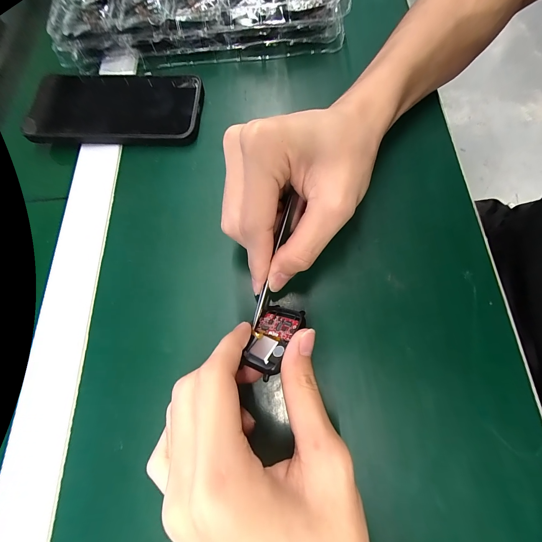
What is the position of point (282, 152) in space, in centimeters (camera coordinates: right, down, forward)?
(0.6, -6.3, 14.1)

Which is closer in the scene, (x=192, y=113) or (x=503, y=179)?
(x=192, y=113)

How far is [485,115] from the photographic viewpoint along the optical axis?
1.149 meters

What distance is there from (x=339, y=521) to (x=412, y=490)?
2.90 inches

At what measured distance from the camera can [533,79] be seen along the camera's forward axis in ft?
3.608

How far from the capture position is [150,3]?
26.4 centimetres

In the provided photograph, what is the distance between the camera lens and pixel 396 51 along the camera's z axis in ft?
0.642

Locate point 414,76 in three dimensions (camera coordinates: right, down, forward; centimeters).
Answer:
(10.4, -14.0, 19.1)

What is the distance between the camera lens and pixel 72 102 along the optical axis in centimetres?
26.0

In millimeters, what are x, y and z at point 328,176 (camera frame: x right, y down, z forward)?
(33, -54, 153)

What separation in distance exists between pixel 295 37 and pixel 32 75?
285mm

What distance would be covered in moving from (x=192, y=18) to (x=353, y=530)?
392 millimetres

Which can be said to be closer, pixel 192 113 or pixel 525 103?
pixel 192 113

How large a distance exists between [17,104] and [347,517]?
49.0 centimetres

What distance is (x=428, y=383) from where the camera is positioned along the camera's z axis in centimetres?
16.7

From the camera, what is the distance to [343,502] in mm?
113

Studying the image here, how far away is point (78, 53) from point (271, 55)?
0.647 ft

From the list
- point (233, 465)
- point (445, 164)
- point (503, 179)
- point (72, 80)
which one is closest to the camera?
point (233, 465)

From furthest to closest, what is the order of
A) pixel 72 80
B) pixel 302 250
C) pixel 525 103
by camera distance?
pixel 525 103 → pixel 72 80 → pixel 302 250

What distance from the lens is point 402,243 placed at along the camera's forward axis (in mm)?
202

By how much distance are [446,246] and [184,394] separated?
0.205m

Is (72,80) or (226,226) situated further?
(72,80)

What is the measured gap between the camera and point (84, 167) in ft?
0.849
